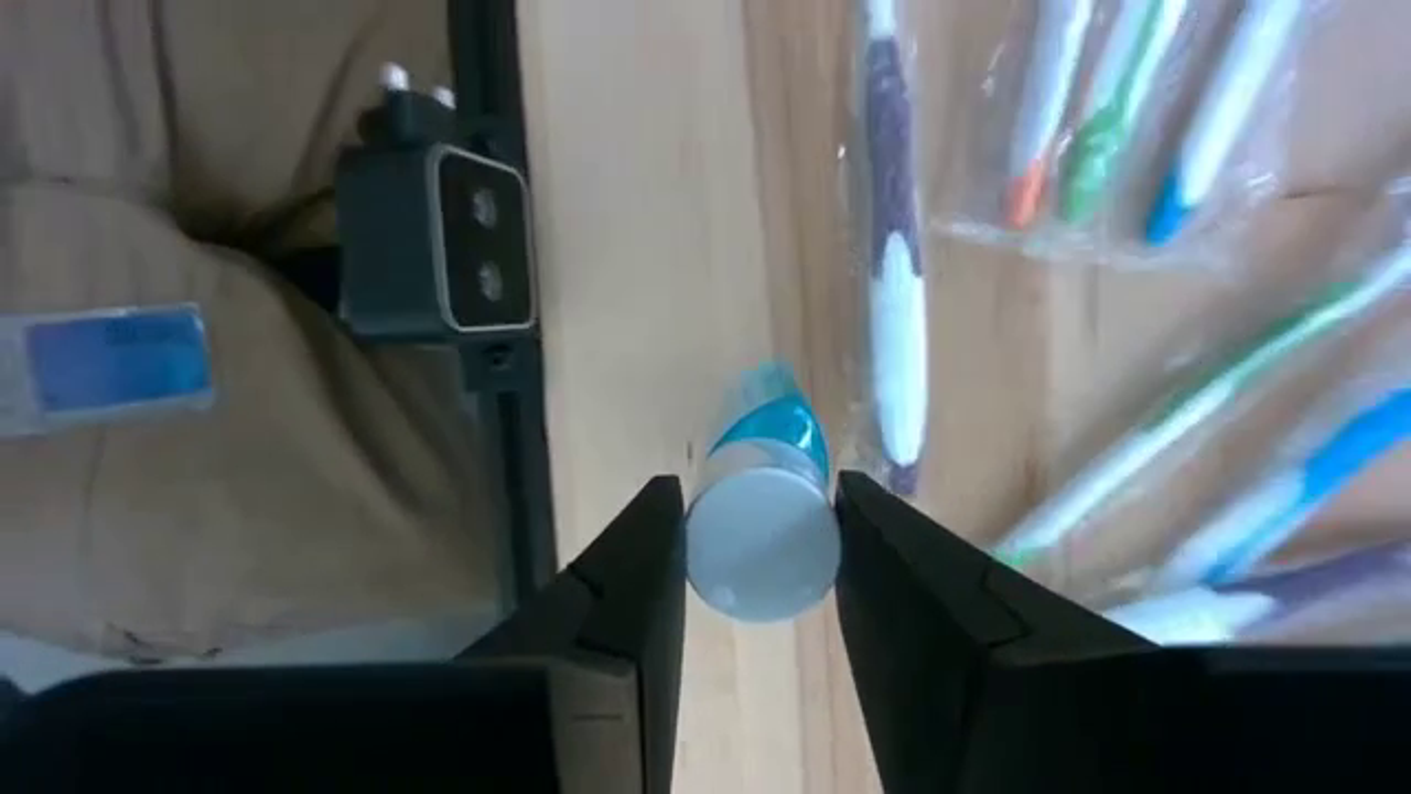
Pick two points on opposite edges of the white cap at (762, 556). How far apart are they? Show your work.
True size ≈ 2.2 cm
Edge pixels: (762, 468), (762, 620)
Apparent size = 620 - 468 = 152 px
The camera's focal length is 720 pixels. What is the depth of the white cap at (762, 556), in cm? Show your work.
Distance from the camera = focal length · true size / apparent size = 720 · 2.2 / 152 = 10.4 cm
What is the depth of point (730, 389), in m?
0.207
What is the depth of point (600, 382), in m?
0.213
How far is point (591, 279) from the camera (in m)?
0.209
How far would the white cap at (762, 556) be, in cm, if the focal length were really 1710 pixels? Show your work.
Distance from the camera = focal length · true size / apparent size = 1710 · 2.2 / 152 = 24.8 cm
